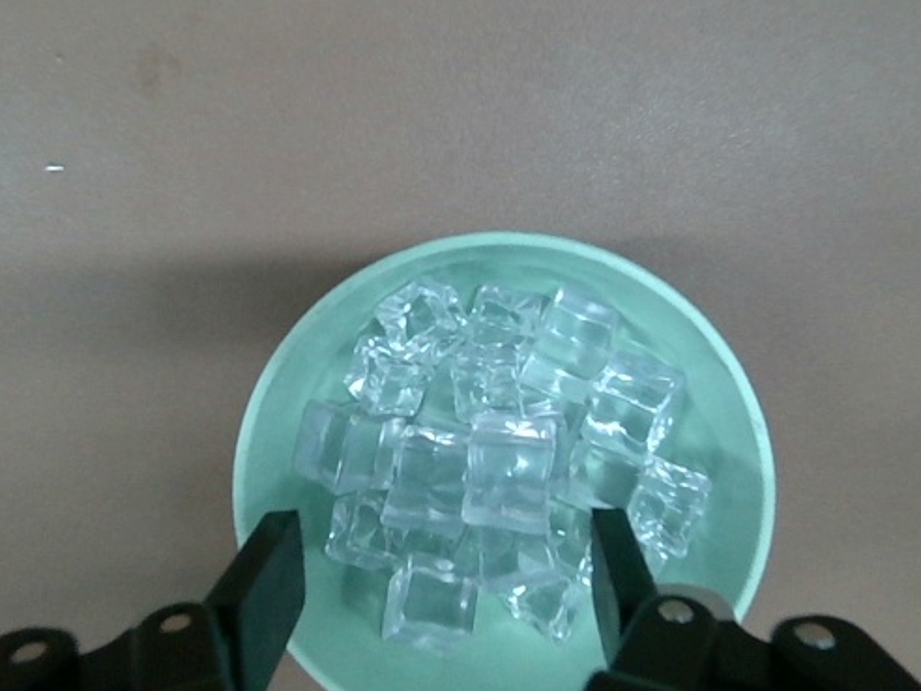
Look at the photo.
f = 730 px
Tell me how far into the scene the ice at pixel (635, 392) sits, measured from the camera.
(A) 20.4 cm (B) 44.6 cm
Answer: (A) 20.4 cm
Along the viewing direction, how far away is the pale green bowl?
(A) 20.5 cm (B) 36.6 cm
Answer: (A) 20.5 cm
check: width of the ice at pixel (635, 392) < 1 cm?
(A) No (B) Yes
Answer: (A) No
